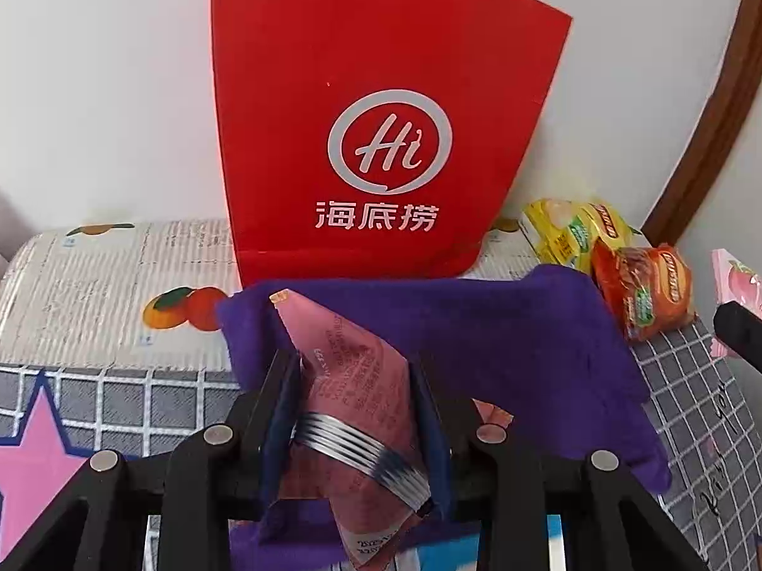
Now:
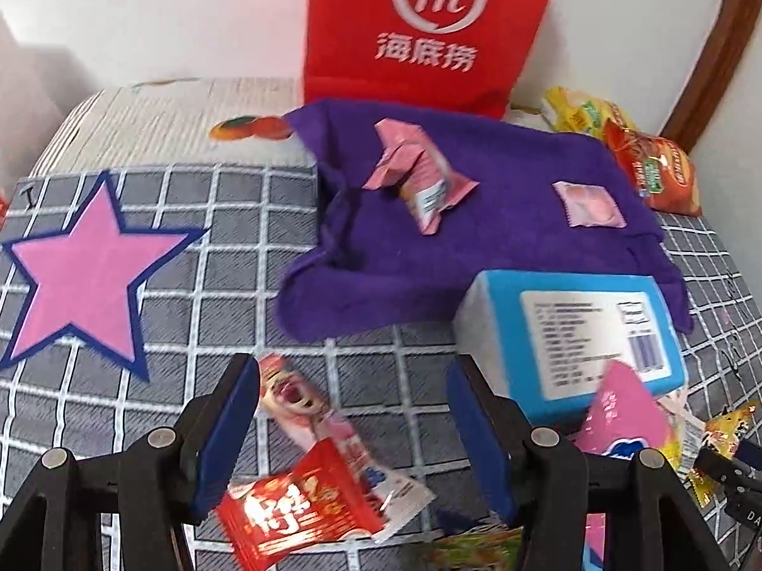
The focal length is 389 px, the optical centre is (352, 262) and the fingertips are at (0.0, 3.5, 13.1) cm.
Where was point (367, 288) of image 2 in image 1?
[301, 558]
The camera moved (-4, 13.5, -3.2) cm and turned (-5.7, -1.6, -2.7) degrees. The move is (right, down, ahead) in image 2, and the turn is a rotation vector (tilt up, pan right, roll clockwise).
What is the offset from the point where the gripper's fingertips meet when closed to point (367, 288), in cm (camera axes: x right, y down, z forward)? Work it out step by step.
In image 1: (301, 558)
Lens distortion: too large to triangulate
Depth ≈ 22.1 cm
Right of the camera = (x - centre x) * depth / focal length = (367 - 352) * 22.1 / 389 = 0.9 cm
Down from the camera = (y - centre y) * depth / focal length = (288 - 262) * 22.1 / 389 = 1.5 cm
From the fingertips = (right, down, depth) - fingertips = (0.9, 1.5, 22.1) - (0.0, 3.5, 13.1) = (0.9, -2.0, 9.0) cm
Would the fingertips close on that exact spot? no
